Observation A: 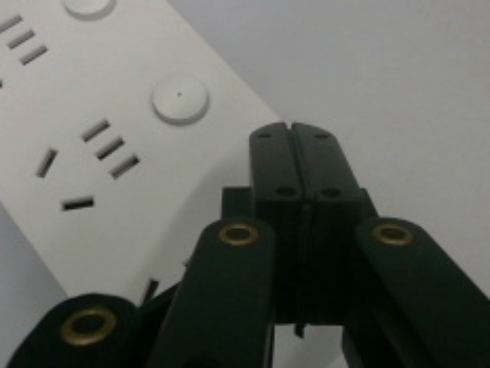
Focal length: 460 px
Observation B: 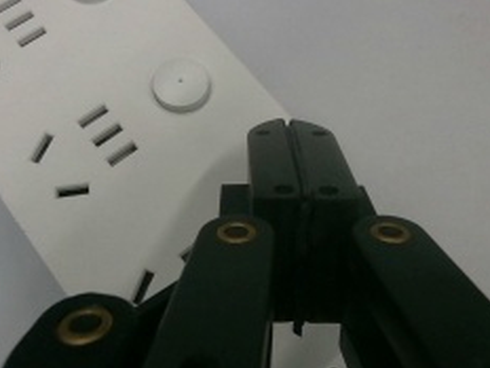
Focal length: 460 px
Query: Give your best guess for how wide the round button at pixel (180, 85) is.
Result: I'd estimate 1.4 centimeters.
